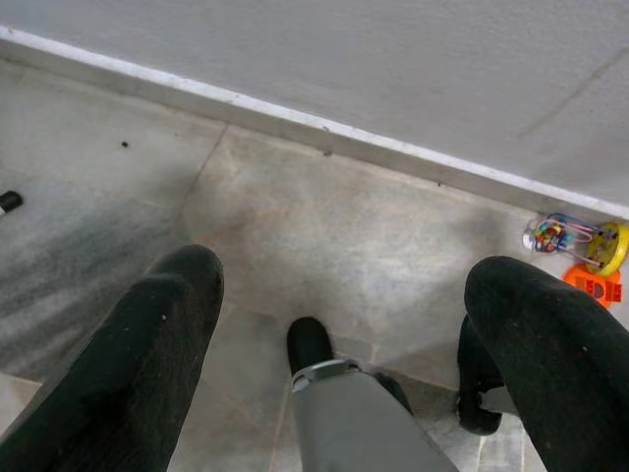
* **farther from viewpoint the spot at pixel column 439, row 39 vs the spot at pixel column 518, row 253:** spot at pixel column 518, row 253
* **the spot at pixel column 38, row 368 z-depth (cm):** 63.0
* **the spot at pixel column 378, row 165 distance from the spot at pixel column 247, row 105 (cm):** 23.9
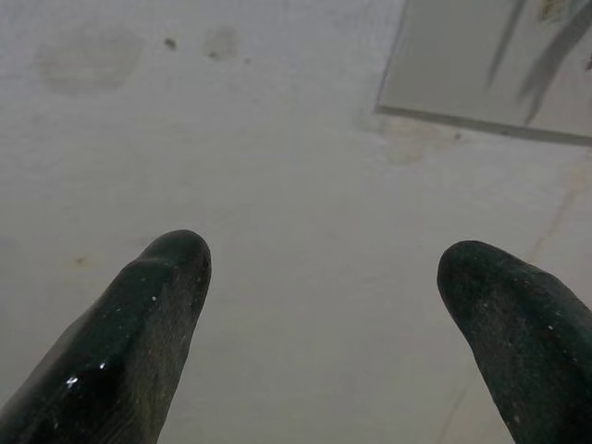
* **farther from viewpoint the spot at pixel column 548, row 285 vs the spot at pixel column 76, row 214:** spot at pixel column 76, row 214
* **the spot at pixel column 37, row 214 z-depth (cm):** 36.4
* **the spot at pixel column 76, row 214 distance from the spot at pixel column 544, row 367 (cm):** 40.9
